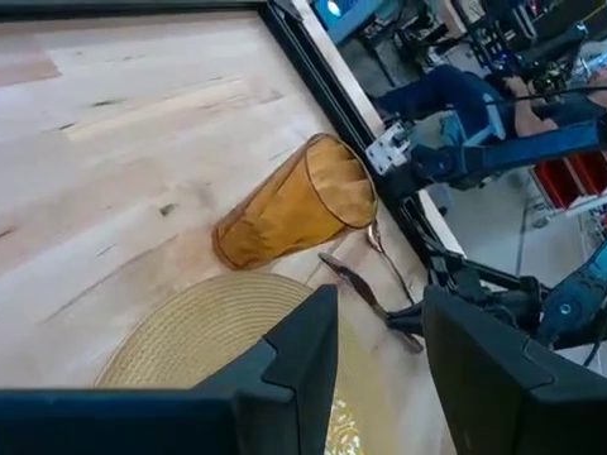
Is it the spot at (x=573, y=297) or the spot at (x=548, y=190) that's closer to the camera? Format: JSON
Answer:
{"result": "spot at (x=573, y=297)"}
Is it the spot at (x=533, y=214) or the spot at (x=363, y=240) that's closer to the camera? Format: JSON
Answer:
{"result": "spot at (x=363, y=240)"}
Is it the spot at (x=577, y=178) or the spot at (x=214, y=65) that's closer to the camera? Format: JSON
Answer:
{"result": "spot at (x=214, y=65)"}
